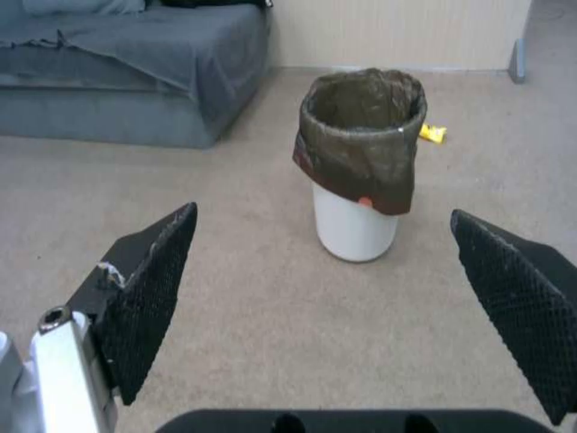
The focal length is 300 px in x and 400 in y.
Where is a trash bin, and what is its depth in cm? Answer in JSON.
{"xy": [361, 118], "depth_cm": 73.8}
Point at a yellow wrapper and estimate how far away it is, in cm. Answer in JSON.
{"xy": [433, 134], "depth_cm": 101.3}
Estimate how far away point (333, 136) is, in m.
0.54
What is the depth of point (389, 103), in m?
0.69
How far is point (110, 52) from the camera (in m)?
0.99
